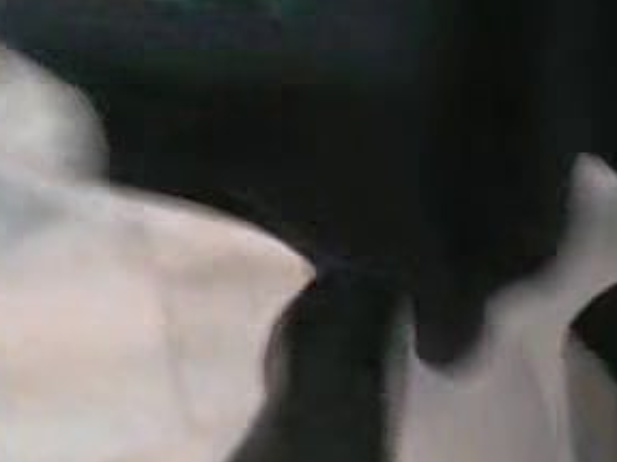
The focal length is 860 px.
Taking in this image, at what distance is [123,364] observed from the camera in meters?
0.819

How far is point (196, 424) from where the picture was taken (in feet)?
2.557

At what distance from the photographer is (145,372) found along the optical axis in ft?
2.658

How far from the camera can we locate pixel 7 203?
2.992 feet

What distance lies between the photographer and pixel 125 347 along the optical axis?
0.825 m

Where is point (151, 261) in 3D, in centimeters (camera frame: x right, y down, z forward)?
(-14.9, 3.1, 85.6)

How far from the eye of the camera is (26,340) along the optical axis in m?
0.847

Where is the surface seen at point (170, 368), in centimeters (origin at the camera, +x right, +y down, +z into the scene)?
(-12.5, 12.8, 80.7)

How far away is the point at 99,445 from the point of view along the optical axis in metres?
0.788

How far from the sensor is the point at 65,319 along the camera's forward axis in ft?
2.785

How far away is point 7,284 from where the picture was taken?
875mm

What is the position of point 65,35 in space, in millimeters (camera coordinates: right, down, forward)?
(-48, -38, 182)
